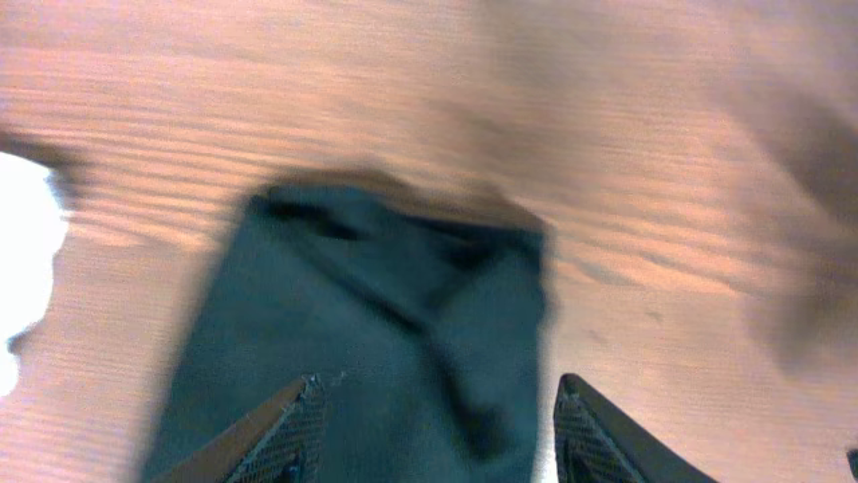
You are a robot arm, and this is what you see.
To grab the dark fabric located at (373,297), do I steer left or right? Left, no doubt.
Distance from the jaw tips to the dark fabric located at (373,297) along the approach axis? Approx. 6.6 inches.
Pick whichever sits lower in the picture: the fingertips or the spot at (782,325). In the picture, the fingertips appear lower than the spot at (782,325).
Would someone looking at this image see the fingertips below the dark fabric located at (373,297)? Yes.
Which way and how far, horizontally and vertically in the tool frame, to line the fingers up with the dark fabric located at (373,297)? Move the gripper 1.5 inches to the left and 3.3 inches down.
